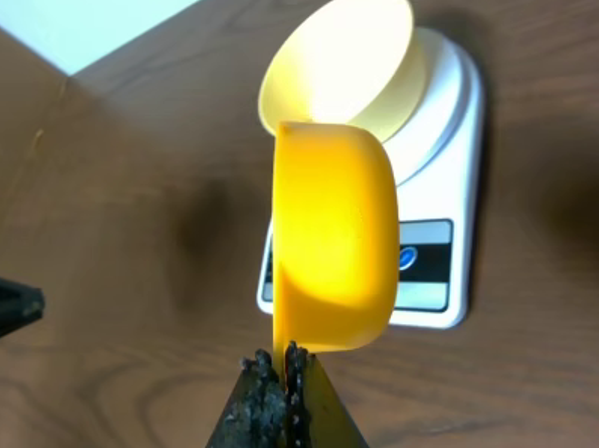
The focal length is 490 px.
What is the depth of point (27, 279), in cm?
68.8
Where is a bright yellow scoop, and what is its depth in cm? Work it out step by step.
Location: (335, 192)
Opposite edges: (335, 125), (335, 349)
Apparent size = 349 - 125 = 224 px
Actual size ~ 5.5 cm
Depth = focal length * actual size / apparent size = 490 * 5.5 / 224 = 12.0 cm
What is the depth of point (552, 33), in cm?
32.1
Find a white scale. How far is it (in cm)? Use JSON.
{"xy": [432, 150], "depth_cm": 30.1}
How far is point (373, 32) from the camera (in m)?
0.335
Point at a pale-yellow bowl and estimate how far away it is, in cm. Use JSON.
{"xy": [344, 77], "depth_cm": 36.2}
